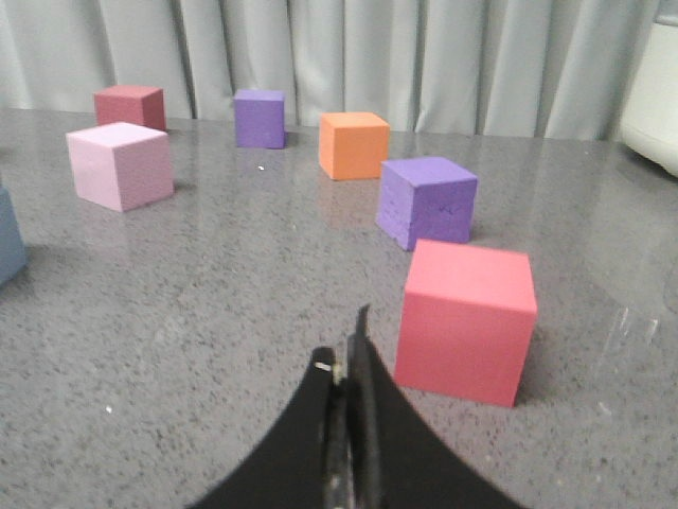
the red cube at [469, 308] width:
2 inches
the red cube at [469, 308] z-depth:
10 inches
